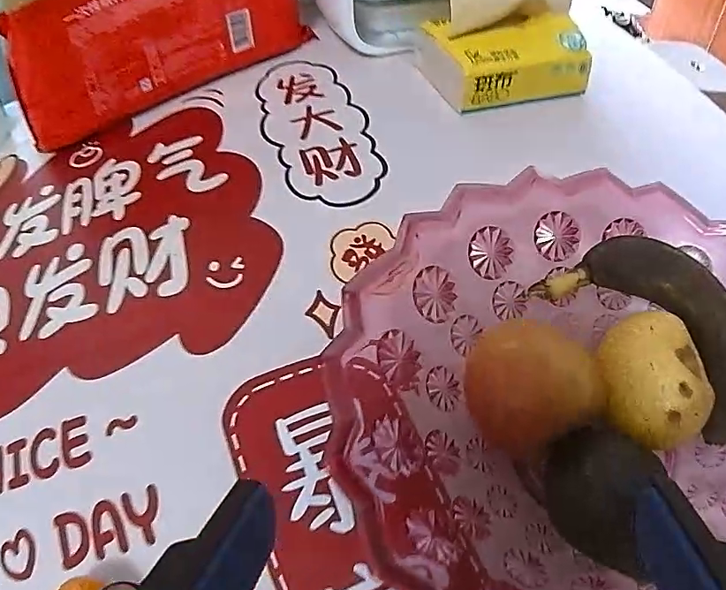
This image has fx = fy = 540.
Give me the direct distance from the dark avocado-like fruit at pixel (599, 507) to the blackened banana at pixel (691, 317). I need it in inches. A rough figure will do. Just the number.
5
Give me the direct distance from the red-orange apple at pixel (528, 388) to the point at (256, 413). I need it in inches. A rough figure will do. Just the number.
6
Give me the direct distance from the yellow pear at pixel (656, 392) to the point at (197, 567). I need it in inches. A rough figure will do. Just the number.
8
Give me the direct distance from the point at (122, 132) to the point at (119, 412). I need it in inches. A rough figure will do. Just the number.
11
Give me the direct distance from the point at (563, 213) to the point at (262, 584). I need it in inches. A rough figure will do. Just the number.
10
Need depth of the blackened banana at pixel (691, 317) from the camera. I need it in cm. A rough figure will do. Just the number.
25
